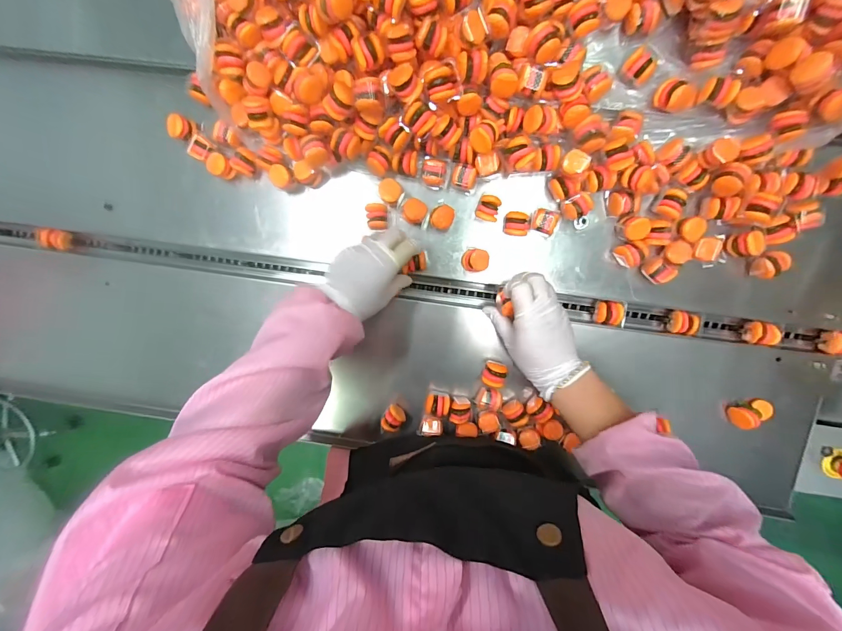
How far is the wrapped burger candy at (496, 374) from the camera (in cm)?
49.7
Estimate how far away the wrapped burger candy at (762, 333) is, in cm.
47.9
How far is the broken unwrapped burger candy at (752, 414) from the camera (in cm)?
48.3
